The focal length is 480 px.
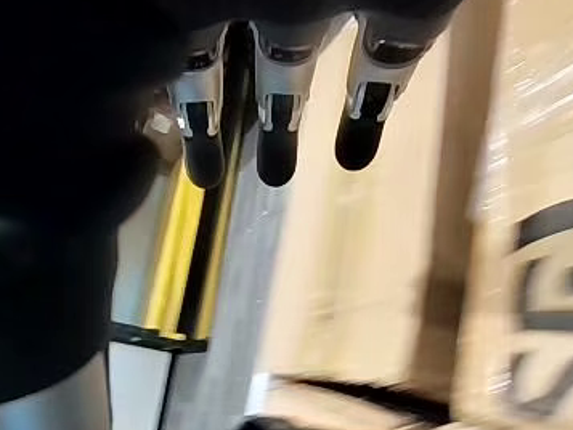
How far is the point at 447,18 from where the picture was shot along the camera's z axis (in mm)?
92

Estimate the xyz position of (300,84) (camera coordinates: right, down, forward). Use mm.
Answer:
(4, -36, 141)

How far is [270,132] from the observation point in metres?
0.15

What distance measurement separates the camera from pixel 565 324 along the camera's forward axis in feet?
0.56

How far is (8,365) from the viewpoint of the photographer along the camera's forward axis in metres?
0.07

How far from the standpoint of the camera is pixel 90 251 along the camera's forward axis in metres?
0.06

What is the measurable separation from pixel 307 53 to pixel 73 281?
8.2cm

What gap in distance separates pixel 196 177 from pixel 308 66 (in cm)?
4.4

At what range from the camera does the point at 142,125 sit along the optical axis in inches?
2.47

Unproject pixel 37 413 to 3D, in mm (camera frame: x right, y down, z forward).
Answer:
(-39, 31, 72)

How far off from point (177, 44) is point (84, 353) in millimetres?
48

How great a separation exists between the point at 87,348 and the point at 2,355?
1.3cm

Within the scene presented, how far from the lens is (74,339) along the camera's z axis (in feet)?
0.23

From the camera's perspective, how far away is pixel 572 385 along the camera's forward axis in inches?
5.88

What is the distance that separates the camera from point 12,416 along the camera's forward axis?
7.0 cm

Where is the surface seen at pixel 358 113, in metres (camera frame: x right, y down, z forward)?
(0.020, -0.029, 0.146)
